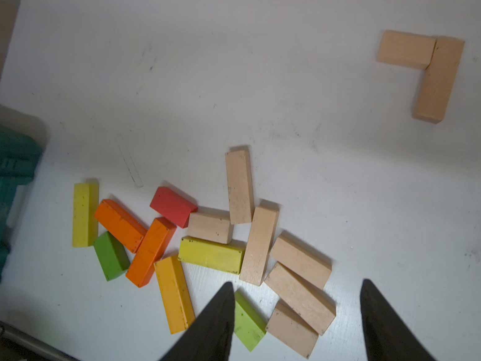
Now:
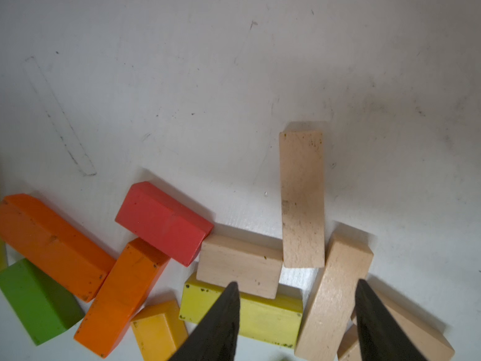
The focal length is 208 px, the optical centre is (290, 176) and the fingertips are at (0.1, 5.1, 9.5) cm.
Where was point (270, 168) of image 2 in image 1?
[223, 172]
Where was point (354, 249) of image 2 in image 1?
[265, 210]
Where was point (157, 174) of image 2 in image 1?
[170, 183]
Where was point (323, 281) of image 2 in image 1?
[251, 230]
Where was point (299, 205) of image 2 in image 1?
[236, 188]
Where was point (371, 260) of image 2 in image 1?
[278, 217]
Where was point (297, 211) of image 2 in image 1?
[235, 192]
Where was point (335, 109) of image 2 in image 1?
[255, 138]
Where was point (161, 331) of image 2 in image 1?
[168, 268]
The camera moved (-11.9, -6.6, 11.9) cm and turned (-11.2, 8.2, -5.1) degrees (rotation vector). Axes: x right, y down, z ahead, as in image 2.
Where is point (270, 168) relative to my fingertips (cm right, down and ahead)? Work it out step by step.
Match in image 1: (223, 172)
Lens distortion: small
With the camera's turn undone = (223, 172) rotated by (11.2, -8.2, 5.1) degrees = (188, 121)
Parallax in x = 188 - 270 = -82 px
Pixels from centre = 188 - 290 = -102 px
Depth = (focal length × move right - pixels from centre × move ahead) / parallax = (208 × (-11.9) - (-102) × 11.9) / (-82) = (-2475.2 - (-1213.8)) / (-82) = -1261.4 / (-82) = 15.4 cm
Right of the camera = (x - centre x) × depth / focal length = (270 - 290) × 15.4 / 208 = -1.5 cm
Down from the camera = (y - centre y) × depth / focal length = (168 - 176) × 15.4 / 208 = -0.6 cm
From the fingertips = (right, down, depth) - fingertips = (-1.5, -0.6, 15.4) - (0.1, 5.1, 9.5) = (-1.6, -5.7, 5.9) cm
Is that point where the fingertips would close? no
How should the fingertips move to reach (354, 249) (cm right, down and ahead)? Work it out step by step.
Match in image 1: (265, 210)
Lens distortion: small
With the camera's turn undone = (265, 210) rotated by (11.2, -8.2, 5.1) degrees = (233, 166)
Parallax in x = 233 - 354 = -121 px
Pixels from centre = 233 - 290 = -57 px
Depth = (focal length × move right - pixels from centre × move ahead) / parallax = (208 × (-11.9) - (-57) × 11.9) / (-121) = (-2475.2 - (-678.3)) / (-121) = -1796.9 / (-121) = 14.9 cm
Right of the camera ≈ 4.5 cm
Down from the camera ≈ 4.9 cm
From the fingertips = (right, down, depth) - fingertips = (4.5, 4.9, 14.9) - (0.1, 5.1, 9.5) = (4.4, -0.2, 5.4) cm
Is that point where the fingertips would close? no
